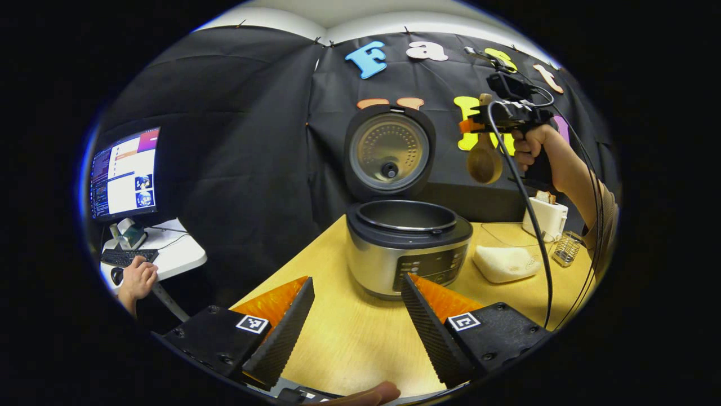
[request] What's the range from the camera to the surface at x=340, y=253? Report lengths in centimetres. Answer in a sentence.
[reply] The range from the camera to the surface at x=340, y=253 is 43.6 centimeters.
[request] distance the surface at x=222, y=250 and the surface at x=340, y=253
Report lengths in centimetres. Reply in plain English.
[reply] Straight-line distance, the surface at x=222, y=250 to the surface at x=340, y=253: 56.0 centimeters.
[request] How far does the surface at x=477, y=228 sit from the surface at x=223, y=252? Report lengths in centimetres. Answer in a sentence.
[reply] The straight-line distance between the surface at x=223, y=252 and the surface at x=477, y=228 is 105.6 centimeters.
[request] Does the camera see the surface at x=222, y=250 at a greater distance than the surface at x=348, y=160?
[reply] Yep.
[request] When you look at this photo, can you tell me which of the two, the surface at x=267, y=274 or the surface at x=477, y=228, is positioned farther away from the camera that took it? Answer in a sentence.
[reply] From the camera's viewpoint, the farther of the surface at x=267, y=274 and the surface at x=477, y=228 is the surface at x=267, y=274.
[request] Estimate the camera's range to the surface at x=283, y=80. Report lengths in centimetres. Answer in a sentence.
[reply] The distance between the lens and the surface at x=283, y=80 is 62.2 centimeters.
